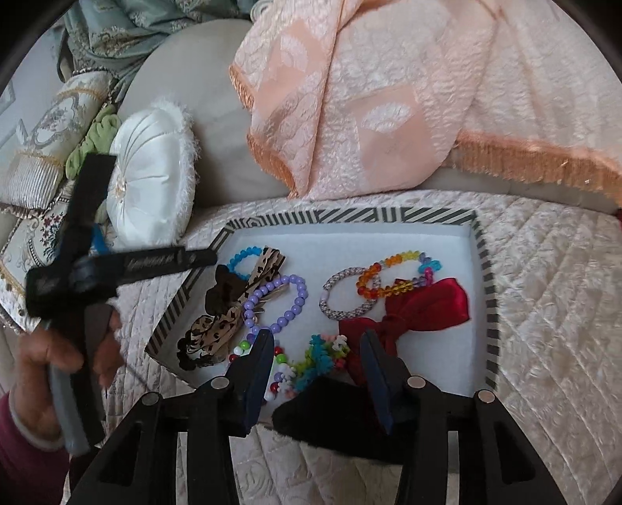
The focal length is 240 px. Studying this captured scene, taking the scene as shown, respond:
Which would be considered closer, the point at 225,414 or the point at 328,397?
the point at 225,414

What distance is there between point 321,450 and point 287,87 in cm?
41.0

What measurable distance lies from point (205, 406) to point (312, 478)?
132mm

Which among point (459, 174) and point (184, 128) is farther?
point (184, 128)

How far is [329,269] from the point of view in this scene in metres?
0.258

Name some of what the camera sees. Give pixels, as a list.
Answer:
- bead bracelet [311, 361]

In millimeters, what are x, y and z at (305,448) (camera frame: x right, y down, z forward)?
(-5, 145, 137)

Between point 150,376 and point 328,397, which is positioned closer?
point 328,397

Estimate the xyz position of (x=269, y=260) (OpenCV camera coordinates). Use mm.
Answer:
(-43, 8, 249)

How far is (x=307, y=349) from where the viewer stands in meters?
0.193

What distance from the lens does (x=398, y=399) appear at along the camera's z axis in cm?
6.6

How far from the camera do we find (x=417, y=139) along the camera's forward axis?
0.828 ft

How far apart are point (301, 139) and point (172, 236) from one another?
323 millimetres

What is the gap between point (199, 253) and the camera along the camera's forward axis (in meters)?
0.200

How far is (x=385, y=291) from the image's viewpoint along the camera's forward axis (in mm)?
202

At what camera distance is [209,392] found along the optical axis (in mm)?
66

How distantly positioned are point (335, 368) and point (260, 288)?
120 mm

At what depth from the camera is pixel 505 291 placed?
16.9 cm
